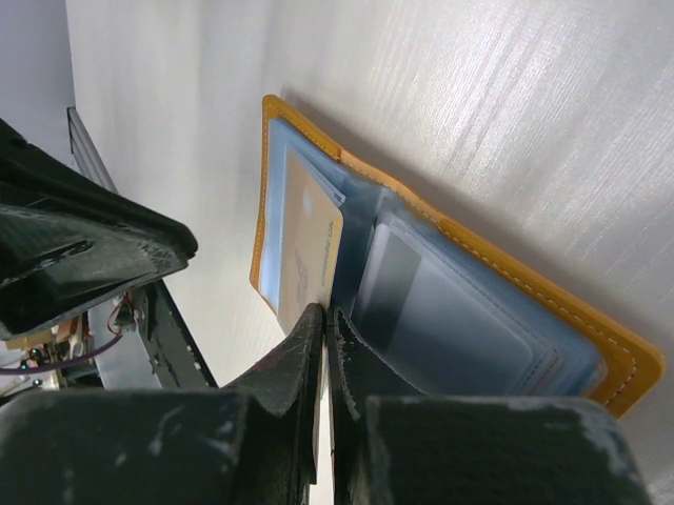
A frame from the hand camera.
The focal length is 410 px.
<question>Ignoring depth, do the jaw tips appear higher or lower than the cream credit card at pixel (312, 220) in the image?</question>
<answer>lower</answer>
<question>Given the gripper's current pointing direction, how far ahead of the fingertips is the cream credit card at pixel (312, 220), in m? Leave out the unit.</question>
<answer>0.021</answer>
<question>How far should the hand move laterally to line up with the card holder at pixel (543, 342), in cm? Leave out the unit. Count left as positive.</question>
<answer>-4.9</answer>
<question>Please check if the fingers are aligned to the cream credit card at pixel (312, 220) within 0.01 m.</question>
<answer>nope</answer>
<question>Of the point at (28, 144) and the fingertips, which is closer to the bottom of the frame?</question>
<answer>the fingertips</answer>
